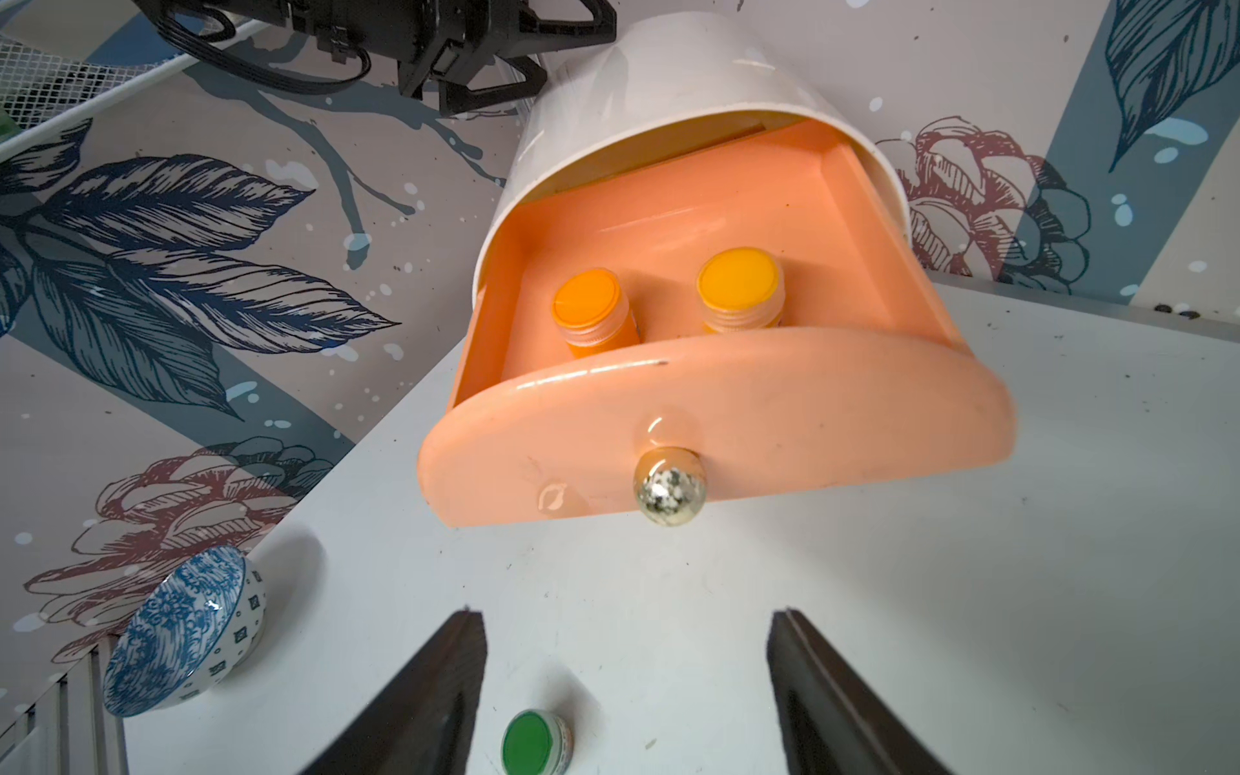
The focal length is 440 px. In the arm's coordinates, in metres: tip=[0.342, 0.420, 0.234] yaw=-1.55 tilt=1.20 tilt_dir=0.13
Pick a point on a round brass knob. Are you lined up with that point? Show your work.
Round brass knob: at (670, 492)
Going straight down, the gripper lands at: (723, 734)
Offset right in the image ≈ 0.010 m (measured parallel to the ground, though from here the point appears left of the landing spot)
Offset up in the image ≈ 0.037 m
Image right, in the arm's axes = (cos(yaw), sin(yaw)) = (cos(-1.55), sin(-1.55)) = (0.021, -1.000)
Image up, in the arm's axes = (-sin(yaw), cos(yaw)) = (1.000, 0.021)
Move = offset right × image right + offset up × image up = 0.010 × (0.021, -1.000) + 0.037 × (1.000, 0.021) = (0.037, -0.009) m
New position = tip + move = (0.342, 0.420) + (0.037, -0.009) = (0.379, 0.411) m
Distance to move = √(0.037² + (-0.009)²) = 0.038 m
Lined up (within 0.02 m)? 0.038 ≥ 0.02, so no
